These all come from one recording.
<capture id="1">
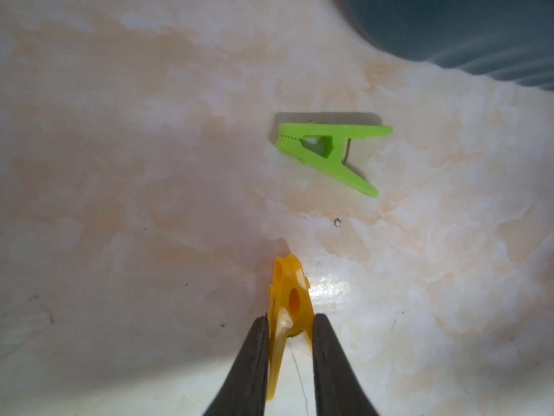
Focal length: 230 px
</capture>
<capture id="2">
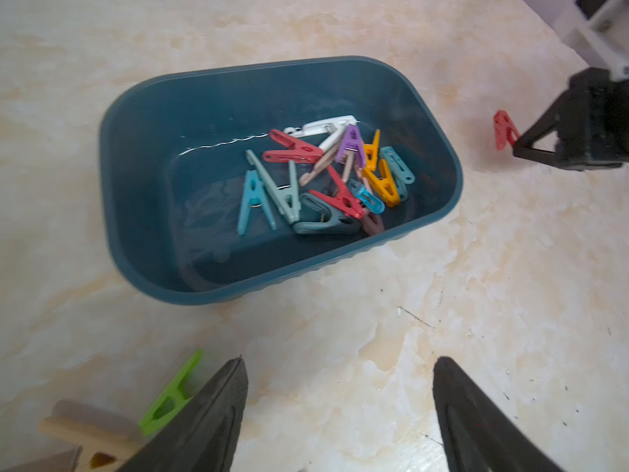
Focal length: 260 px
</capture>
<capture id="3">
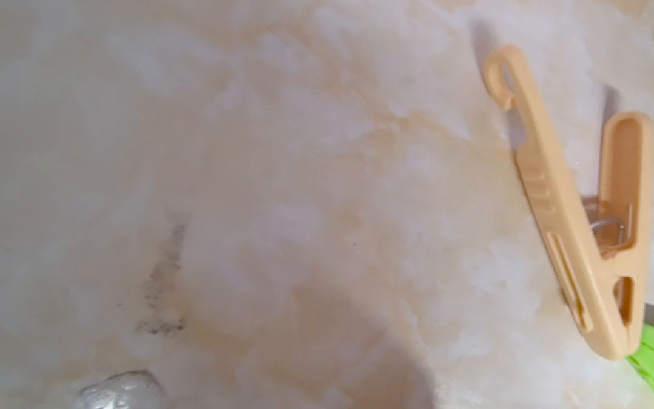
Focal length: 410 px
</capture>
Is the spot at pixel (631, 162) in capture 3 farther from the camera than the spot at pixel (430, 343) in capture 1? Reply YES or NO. NO
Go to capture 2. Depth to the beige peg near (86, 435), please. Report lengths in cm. 16.3 cm
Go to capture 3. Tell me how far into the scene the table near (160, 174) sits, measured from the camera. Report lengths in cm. 8.2 cm
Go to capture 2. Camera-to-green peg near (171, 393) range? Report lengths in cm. 17.6 cm
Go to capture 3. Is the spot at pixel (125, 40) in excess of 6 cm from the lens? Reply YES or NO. YES
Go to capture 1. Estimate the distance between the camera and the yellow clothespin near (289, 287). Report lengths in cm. 9.1 cm
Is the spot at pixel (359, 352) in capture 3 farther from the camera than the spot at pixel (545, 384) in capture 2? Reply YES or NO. NO
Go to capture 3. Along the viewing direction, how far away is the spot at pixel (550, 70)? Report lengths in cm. 8.9 cm
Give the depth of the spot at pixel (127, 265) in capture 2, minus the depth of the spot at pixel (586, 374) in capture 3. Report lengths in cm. 5.1 cm
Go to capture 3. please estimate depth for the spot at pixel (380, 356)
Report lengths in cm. 8.8 cm
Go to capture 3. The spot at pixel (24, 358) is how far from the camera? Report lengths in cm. 8.1 cm
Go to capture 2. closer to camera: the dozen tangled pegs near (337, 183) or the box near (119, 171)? The box
